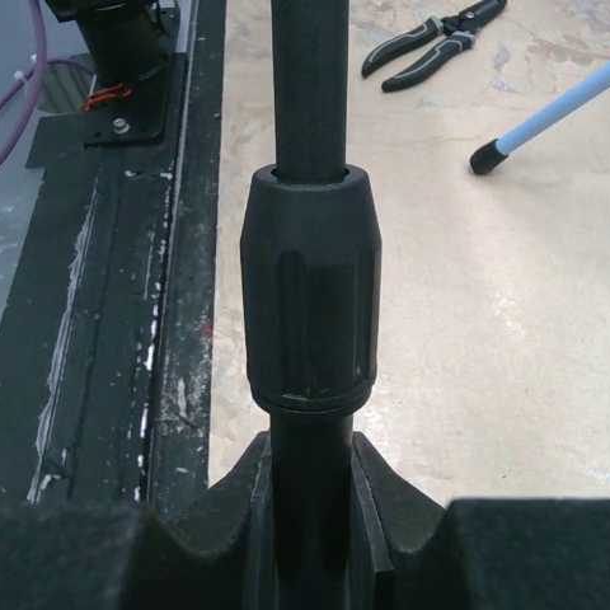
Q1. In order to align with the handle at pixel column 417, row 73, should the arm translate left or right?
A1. Right

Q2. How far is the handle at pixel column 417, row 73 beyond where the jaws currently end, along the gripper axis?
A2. 16.6 inches

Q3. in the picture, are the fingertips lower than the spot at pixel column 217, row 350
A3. Yes

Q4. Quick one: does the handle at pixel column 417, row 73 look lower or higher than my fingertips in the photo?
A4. Higher

